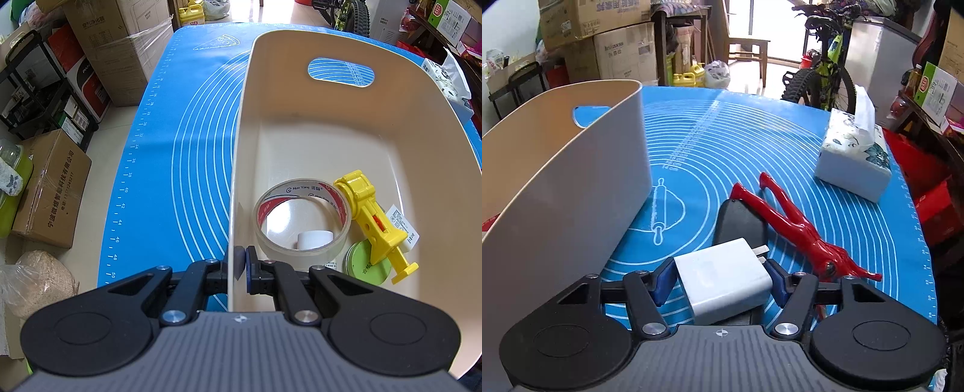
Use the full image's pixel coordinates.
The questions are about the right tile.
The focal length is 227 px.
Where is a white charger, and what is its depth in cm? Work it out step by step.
Location: (723, 279)
Opposite edges: (685, 293), (763, 266)
Span in the image = √((763 - 685)² + (293 - 266)²) = 83 px
True span ≈ 4.3 cm
Distance = focal length × true span / span in the image = 227 × 4.3 / 83 = 11.8 cm
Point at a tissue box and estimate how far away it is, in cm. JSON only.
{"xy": [852, 160], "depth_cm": 21.4}
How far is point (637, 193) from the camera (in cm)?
19.0
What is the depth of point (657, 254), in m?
0.189
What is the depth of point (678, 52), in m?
1.193
